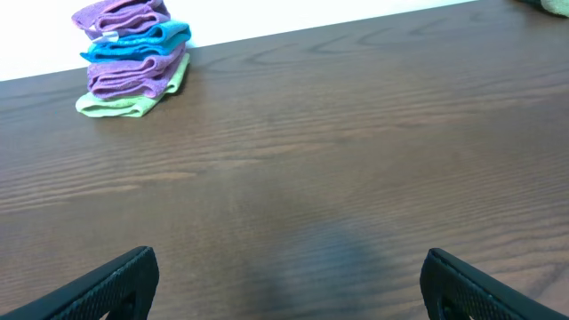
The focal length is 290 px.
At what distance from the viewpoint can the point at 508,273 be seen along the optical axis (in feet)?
0.716

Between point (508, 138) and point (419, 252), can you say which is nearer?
point (419, 252)

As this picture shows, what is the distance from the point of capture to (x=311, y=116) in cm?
37.6

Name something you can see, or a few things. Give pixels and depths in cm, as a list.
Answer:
- white backdrop [267, 13]: 56.3 cm

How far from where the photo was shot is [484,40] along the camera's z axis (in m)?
0.499

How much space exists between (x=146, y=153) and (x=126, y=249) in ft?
0.428

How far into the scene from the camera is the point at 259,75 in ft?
1.531

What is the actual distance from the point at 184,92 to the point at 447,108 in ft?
1.227

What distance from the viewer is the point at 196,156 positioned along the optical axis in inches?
13.29

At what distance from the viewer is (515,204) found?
0.261 m

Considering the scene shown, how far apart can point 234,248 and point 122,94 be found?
289 mm

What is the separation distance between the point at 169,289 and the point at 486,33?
2.086 ft

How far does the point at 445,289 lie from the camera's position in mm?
81

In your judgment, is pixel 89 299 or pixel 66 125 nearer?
pixel 89 299

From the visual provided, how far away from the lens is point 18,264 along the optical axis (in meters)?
0.254

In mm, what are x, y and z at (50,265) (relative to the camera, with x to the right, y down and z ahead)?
(-209, 92, 252)

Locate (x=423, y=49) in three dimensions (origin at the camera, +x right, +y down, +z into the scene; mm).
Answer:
(233, -190, 488)

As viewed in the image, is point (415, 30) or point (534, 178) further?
point (415, 30)
